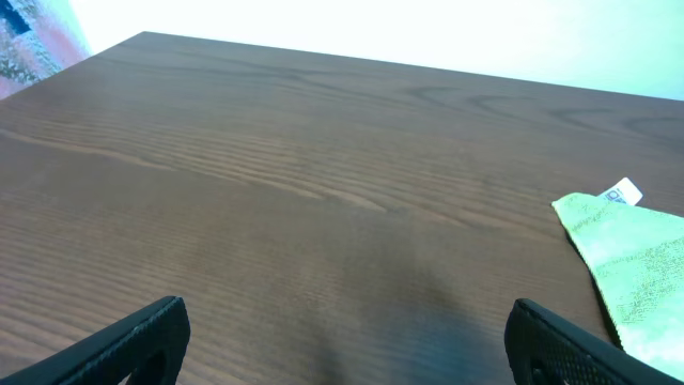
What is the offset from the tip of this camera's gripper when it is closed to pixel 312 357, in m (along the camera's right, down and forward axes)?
(-0.020, 0.074, 0.131)

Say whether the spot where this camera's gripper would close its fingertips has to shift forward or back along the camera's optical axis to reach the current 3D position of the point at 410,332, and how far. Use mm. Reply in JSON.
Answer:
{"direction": "forward", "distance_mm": 146}

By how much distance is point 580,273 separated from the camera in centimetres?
28.2

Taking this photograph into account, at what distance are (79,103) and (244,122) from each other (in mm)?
227

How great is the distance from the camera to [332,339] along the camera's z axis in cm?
23.6

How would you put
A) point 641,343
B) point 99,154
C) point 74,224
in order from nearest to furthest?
point 641,343 < point 74,224 < point 99,154

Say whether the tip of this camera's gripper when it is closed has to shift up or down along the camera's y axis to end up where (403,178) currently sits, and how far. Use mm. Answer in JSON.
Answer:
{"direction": "up", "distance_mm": 50}

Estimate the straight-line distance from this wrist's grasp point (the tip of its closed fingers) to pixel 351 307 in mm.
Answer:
166

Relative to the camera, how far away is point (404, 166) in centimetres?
37.8

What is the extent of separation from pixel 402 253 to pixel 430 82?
33.9 centimetres

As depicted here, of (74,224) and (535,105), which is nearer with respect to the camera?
(74,224)

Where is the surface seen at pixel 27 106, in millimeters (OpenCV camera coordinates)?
(-407, -111, 440)

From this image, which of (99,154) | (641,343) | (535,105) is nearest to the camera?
(641,343)

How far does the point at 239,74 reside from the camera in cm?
53.3

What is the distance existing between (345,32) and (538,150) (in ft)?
1.213

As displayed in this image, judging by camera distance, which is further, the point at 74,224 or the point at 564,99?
the point at 564,99

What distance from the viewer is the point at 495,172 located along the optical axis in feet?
1.232

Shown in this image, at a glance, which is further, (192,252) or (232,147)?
(232,147)

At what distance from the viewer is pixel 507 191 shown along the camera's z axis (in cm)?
35.4

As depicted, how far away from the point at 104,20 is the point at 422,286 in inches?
32.20

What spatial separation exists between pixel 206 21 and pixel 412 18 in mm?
379

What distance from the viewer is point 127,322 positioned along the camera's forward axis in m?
0.075

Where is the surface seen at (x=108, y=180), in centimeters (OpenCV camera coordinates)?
(-23.7, -1.3, 34.4)

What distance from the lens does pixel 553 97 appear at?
51.3cm

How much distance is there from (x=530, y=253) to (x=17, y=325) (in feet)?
1.274

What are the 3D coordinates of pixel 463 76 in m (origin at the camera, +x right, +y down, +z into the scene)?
(0.190, -0.188, 0.556)

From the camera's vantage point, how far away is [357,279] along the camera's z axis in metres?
0.271
